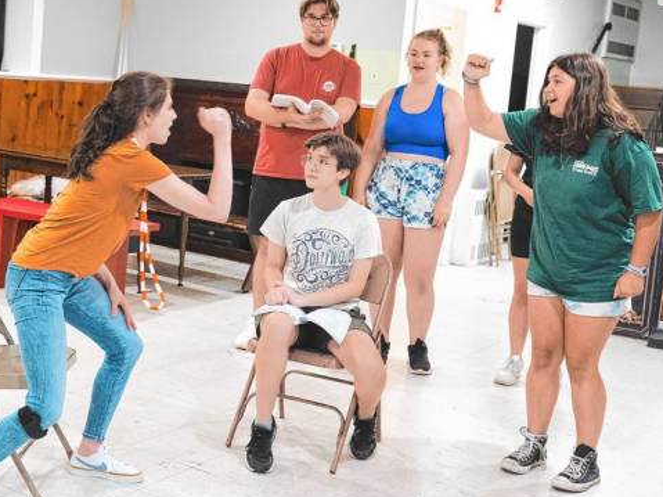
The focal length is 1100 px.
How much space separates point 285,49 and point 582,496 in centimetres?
235

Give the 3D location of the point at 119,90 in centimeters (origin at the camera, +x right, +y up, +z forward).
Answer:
(-62, 46, 322)

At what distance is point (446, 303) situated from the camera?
23.7 ft

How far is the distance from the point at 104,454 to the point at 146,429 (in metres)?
0.53

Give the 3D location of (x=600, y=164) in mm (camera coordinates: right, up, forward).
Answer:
(858, 270, 3543)

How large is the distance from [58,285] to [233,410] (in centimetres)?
146

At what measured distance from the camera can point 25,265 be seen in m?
3.11

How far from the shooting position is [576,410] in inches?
150

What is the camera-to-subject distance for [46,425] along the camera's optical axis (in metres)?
3.03

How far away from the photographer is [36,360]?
3.02 m

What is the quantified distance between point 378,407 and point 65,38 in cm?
534

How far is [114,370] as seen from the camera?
3403 millimetres

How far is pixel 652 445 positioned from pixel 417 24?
4.12 m

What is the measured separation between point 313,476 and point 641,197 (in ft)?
4.68

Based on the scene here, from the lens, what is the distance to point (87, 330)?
3.34 m

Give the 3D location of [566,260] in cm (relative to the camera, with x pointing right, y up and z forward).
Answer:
(77, -4, 362)

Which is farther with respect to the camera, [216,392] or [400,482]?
[216,392]

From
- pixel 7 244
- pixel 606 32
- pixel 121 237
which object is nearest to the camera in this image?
pixel 121 237

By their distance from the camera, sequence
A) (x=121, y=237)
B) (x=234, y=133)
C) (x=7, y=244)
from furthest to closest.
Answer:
(x=234, y=133), (x=7, y=244), (x=121, y=237)

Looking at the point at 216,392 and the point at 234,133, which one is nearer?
the point at 216,392

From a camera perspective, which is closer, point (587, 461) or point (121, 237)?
point (121, 237)

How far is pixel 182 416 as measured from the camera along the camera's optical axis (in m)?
4.29

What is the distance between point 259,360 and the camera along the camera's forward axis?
373cm
